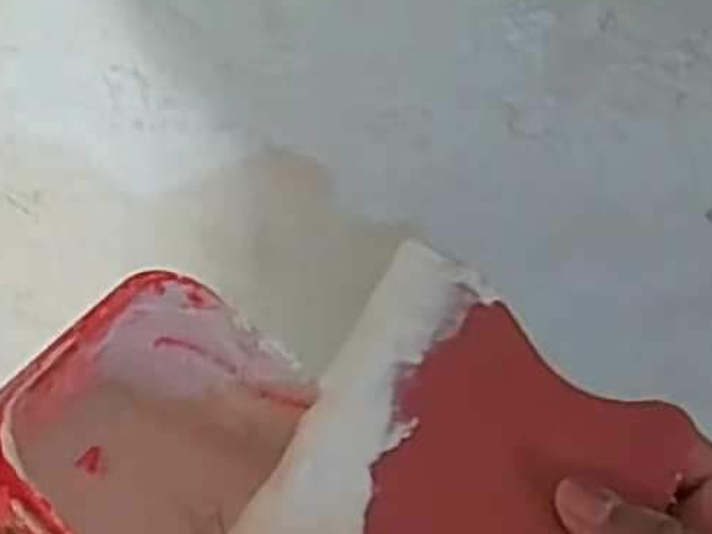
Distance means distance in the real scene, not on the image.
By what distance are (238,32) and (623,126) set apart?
149 mm

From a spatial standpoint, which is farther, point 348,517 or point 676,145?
point 676,145

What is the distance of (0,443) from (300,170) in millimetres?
201

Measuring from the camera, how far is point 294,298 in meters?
0.526

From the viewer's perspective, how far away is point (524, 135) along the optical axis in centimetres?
40.8

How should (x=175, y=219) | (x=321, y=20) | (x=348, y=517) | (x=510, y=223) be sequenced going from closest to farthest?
(x=348, y=517) < (x=321, y=20) < (x=510, y=223) < (x=175, y=219)

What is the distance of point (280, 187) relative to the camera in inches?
18.51

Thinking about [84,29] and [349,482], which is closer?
[349,482]

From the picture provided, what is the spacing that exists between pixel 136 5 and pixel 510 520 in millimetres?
233

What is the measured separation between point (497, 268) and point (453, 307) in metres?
0.122

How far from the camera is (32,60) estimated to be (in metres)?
0.441

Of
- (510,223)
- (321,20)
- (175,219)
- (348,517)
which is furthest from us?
(175,219)

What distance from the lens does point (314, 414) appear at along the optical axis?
1.129ft

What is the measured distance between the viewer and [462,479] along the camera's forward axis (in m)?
0.334

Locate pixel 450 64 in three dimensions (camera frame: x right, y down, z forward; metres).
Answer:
(0.035, -0.075, 0.388)

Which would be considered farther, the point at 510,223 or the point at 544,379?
the point at 510,223

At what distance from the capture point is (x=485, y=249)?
0.460m

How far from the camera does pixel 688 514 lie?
32.8 centimetres

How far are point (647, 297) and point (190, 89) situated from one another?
21.8 centimetres

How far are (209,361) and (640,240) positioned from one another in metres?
0.188

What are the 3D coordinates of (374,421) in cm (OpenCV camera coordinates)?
(0.5, 5.0, 34.1)

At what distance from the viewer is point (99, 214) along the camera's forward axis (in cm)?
52.6

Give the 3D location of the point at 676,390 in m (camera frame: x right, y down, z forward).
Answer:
(0.152, 0.058, 0.517)
